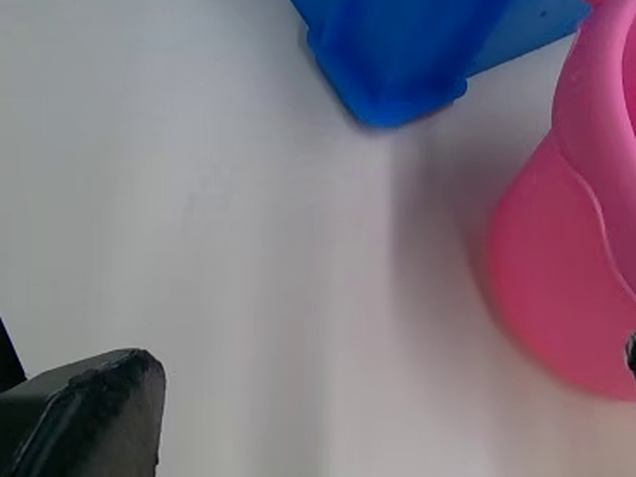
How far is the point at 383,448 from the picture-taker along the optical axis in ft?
0.696

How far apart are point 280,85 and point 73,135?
0.078 meters

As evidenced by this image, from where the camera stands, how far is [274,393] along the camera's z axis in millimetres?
213

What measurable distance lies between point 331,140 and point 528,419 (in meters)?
0.123

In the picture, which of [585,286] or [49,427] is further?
[585,286]

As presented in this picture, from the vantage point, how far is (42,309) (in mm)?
212

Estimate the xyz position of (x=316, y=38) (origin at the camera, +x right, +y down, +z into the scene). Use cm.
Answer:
(-0.1, -7.6, 26.4)

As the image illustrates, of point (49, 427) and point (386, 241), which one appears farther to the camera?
point (386, 241)

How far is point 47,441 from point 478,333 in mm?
188

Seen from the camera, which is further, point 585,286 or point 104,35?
point 104,35

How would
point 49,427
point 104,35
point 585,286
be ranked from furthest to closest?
point 104,35 > point 585,286 > point 49,427

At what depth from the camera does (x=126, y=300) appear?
0.715ft

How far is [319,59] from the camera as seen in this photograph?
260 mm

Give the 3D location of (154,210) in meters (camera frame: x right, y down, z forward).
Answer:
(-0.056, -0.009, 0.233)

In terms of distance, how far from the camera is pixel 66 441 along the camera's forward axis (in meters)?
0.065

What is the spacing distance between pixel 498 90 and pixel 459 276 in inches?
3.40

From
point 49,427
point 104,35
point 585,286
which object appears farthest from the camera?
point 104,35

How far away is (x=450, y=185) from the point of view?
256 millimetres

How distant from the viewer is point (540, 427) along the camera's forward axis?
0.730ft

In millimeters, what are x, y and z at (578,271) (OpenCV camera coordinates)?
(72, 9, 183)

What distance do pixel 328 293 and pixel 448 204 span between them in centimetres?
5.9

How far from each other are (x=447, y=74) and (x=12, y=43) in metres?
0.158

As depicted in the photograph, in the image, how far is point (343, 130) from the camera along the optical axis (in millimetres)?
258
